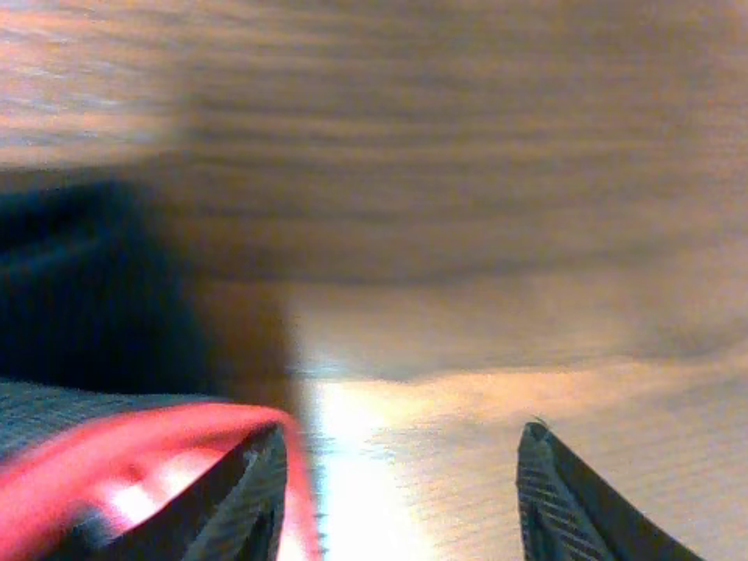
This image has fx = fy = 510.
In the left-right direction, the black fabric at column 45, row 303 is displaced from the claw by 3.1 in left.
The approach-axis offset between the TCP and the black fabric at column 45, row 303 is 1.1 in.
